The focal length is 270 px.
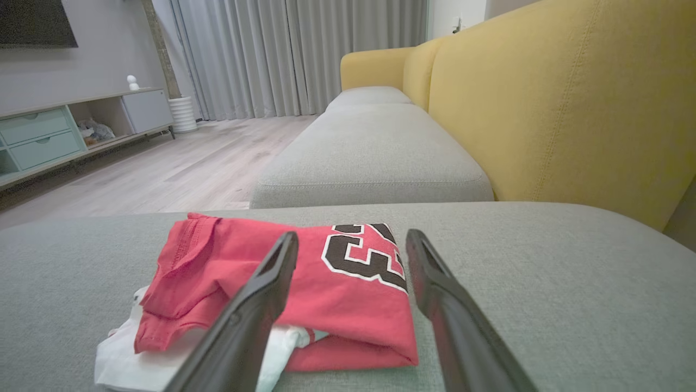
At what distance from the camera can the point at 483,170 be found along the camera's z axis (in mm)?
662

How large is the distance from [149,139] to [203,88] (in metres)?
1.086

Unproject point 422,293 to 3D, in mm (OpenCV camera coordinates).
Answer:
(24, 24, 86)

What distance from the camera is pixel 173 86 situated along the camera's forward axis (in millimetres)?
2833

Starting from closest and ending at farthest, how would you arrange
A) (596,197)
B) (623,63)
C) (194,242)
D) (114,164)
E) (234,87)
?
(194,242) → (623,63) → (596,197) → (114,164) → (234,87)

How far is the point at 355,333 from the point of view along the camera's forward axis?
0.569 feet

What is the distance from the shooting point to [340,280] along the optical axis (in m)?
0.192

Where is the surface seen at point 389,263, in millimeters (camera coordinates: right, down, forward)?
(32, 36, 208)

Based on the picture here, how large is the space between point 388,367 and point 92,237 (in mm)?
428

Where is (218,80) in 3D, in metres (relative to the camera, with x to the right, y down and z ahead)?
(-1.666, -1.756, 3.392)

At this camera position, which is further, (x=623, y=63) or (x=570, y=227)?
(x=623, y=63)

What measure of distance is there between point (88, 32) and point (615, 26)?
10.994 ft

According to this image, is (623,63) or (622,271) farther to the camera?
(623,63)

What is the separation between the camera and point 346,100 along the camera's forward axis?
5.878 feet

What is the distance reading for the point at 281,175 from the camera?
24.32 inches

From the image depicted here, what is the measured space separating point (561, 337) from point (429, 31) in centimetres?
331.3

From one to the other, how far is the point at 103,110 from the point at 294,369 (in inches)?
116.27

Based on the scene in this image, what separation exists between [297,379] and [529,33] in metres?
0.679

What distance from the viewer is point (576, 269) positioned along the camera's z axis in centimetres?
25.0

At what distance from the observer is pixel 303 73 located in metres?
3.289

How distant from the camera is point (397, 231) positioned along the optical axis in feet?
1.046

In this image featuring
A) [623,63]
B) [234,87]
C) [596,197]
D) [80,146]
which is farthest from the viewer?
[234,87]

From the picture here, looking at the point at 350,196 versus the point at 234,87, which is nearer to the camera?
the point at 350,196
